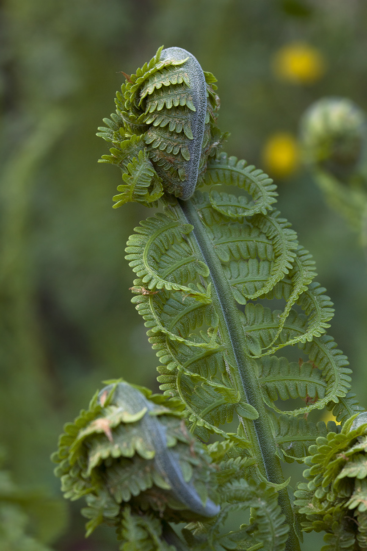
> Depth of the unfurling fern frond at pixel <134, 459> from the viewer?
around 9.0 inches
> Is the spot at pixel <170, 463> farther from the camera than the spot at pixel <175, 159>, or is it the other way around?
the spot at pixel <175, 159>
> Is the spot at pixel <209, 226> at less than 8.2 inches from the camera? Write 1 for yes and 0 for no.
0
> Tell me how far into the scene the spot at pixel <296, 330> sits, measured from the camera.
around 11.3 inches
